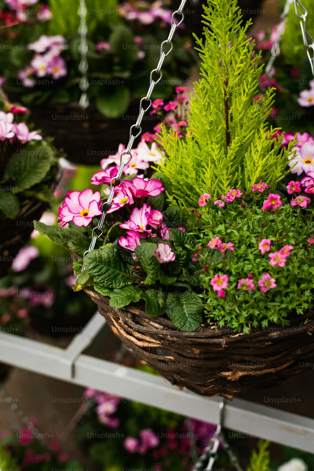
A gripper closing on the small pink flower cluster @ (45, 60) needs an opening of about 8.7 cm.
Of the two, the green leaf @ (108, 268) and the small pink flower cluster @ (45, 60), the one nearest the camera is the green leaf.
